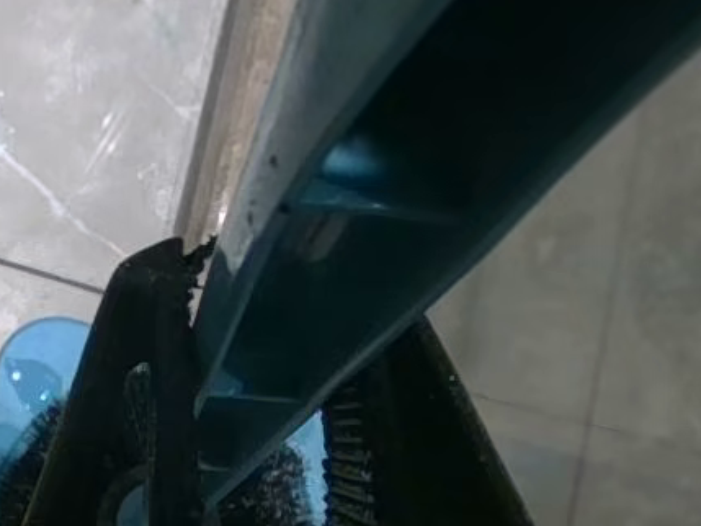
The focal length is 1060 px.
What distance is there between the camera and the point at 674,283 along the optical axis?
0.52m

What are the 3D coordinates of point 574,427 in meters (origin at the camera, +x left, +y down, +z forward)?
(-0.099, 0.074, 0.488)

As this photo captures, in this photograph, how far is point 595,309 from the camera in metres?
0.50

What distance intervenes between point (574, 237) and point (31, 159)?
0.810ft

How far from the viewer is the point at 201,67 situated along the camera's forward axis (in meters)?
0.48

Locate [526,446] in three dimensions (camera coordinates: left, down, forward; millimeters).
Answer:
(-77, 81, 477)

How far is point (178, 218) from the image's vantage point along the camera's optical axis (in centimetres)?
44.8

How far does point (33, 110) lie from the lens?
443 millimetres

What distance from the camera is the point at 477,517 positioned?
0.09 m

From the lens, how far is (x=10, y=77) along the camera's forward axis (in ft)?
1.45

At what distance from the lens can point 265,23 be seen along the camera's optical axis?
1.391ft

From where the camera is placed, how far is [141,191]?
0.45 metres

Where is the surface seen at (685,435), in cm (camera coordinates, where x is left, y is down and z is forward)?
(-15.2, 8.0, 50.9)
